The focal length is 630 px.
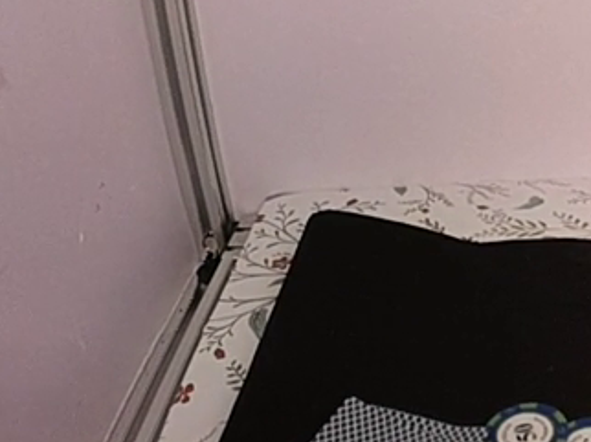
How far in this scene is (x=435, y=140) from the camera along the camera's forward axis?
1.585 feet

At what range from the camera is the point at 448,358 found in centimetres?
31.4

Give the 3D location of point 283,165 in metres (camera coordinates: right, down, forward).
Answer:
(-0.010, -0.046, 0.520)

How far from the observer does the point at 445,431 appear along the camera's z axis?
0.892 ft

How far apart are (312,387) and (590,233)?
0.230 metres

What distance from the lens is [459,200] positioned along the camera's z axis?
47.2cm

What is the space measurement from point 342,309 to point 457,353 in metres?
0.071

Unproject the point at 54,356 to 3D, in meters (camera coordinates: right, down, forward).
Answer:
(-0.137, 0.075, 0.331)

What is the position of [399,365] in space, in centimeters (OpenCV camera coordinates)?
(5.3, 7.5, 31.5)

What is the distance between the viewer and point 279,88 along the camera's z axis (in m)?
0.487

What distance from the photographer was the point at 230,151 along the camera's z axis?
0.521 m

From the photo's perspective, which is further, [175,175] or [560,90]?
[175,175]

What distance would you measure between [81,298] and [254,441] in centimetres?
15.0

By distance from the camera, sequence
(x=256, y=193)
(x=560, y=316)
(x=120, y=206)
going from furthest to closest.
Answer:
(x=256, y=193)
(x=120, y=206)
(x=560, y=316)

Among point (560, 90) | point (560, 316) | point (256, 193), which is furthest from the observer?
point (256, 193)

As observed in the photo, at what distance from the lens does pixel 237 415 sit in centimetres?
29.3

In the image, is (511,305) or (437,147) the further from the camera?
(437,147)

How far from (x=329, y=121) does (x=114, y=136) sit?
0.566 ft

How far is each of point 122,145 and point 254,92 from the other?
12.4 centimetres

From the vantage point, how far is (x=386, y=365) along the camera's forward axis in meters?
0.316

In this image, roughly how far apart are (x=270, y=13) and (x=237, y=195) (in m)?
0.160

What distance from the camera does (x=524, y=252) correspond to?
0.386 m

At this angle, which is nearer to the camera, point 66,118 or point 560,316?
point 560,316
